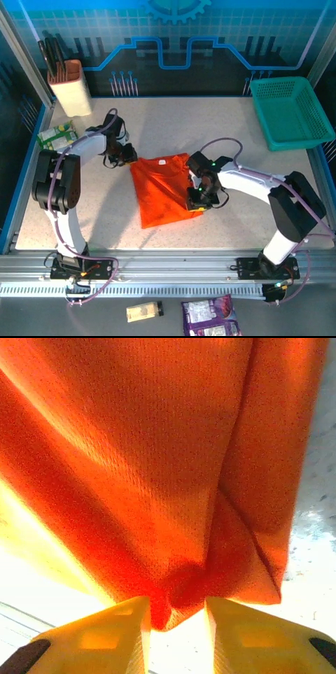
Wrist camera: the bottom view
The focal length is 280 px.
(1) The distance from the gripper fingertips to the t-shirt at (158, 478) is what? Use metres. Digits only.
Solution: 0.045
